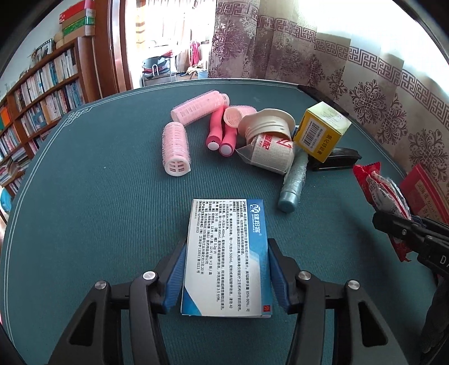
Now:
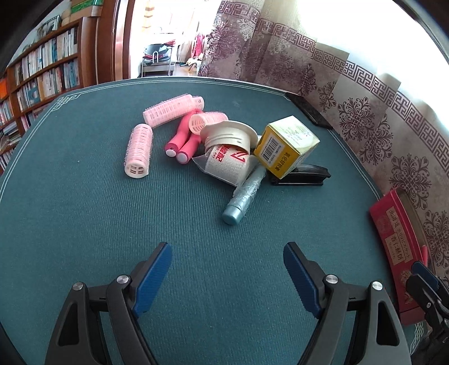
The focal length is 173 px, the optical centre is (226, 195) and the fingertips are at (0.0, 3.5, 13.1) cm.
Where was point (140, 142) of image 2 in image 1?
[176, 138]
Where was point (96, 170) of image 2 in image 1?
[128, 174]
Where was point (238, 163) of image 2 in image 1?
[285, 150]
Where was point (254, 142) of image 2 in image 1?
[291, 129]
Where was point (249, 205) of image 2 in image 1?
[301, 190]
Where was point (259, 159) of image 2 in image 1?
[300, 146]
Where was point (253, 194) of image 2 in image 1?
[304, 179]
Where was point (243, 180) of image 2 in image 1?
[290, 167]
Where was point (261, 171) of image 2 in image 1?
[305, 157]
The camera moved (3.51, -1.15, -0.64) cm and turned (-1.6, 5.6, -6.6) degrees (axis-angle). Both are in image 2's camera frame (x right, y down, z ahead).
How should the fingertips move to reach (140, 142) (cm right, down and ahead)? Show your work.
Match in image 1: (176, 138)
Lens distortion: too large to triangulate
Depth by eye ≈ 16.9 cm
Right of the camera ≈ -9.7 cm
Down from the camera ≈ -6.0 cm
Offset = (right, down, depth) − fingertips = (-9.7, -6.0, 16.9) − (0.0, 3.5, 13.1) = (-9.7, -9.5, 3.8) cm
Would closing now pinch that exact spot? no
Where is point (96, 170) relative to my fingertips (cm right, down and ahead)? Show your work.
Match in image 1: (128, 174)
Lens distortion: too large to triangulate
Depth by eye ≈ 16.4 cm
Right of the camera ≈ -15.8 cm
Down from the camera ≈ -3.1 cm
Offset = (right, down, depth) − fingertips = (-15.8, -3.1, 16.4) − (0.0, 3.5, 13.1) = (-15.8, -6.6, 3.3) cm
Would closing now pinch that exact spot? no
